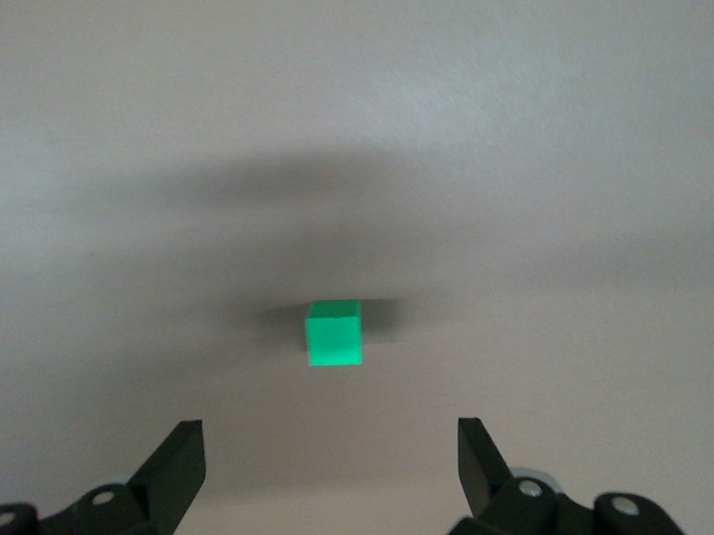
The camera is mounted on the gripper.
Q: Tool tip moves 0.32 meters along its heading. Still short of the green cube afterwards? Reply YES or NO.
A: NO
